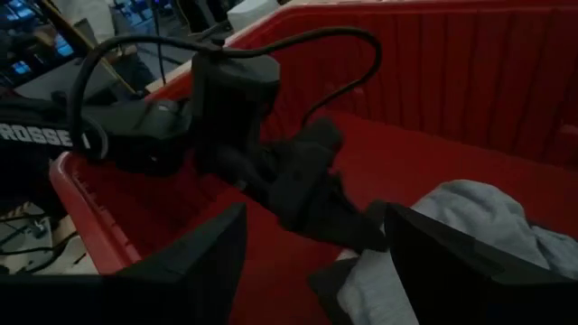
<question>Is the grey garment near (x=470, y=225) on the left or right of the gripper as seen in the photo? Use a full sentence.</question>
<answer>In this image, the grey garment near (x=470, y=225) sits on the gripper's right.</answer>
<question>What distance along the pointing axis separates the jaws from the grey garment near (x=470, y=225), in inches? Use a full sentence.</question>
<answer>The approach-axis offset between the TCP and the grey garment near (x=470, y=225) is 4.6 in.</answer>
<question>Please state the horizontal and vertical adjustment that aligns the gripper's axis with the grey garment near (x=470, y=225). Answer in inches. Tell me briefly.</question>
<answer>Go 5.4 in to the right and 3.1 in down.</answer>
